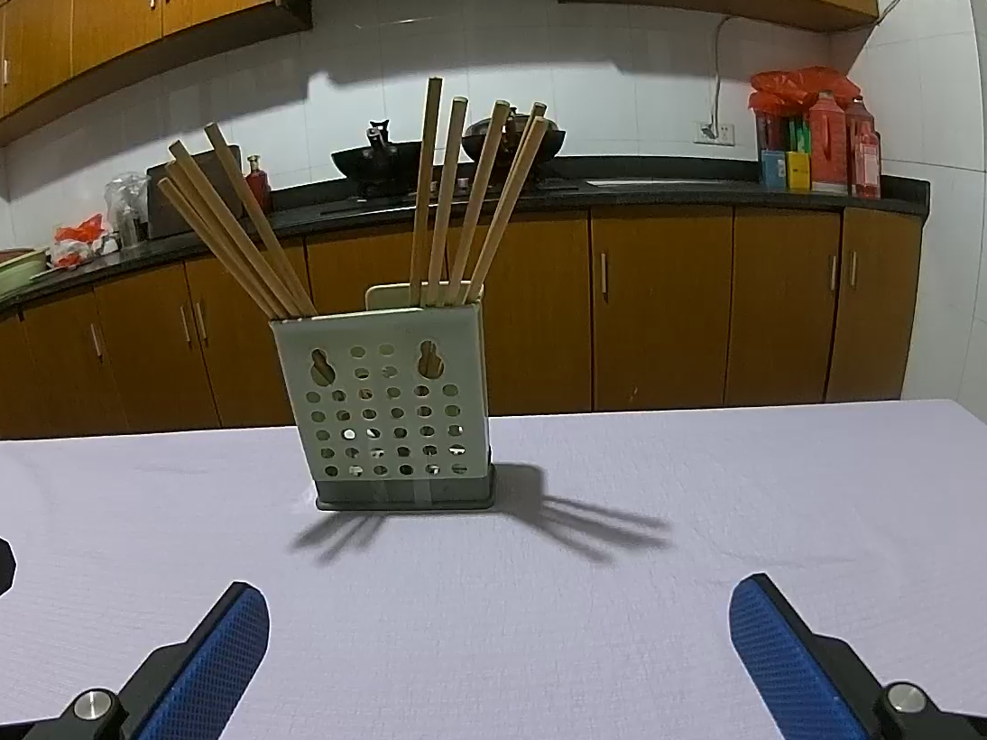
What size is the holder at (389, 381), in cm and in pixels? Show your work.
True size ≈ 15.9 cm
Edges: (373, 286), (391, 509)
Size in pixels = √((391 - 373)² + (509 - 286)²) = 224 px
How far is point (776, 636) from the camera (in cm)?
8.6
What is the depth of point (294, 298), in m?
0.316
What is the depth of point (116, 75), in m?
1.395
